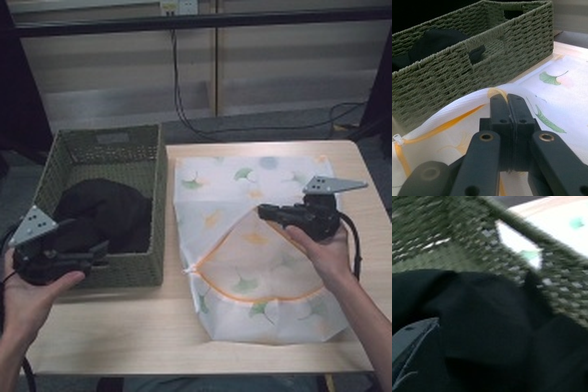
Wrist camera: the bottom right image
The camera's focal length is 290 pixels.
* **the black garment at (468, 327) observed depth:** 18 cm
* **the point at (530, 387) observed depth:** 21 cm
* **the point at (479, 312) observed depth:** 19 cm
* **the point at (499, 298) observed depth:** 24 cm
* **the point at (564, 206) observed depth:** 55 cm
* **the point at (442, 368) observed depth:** 10 cm
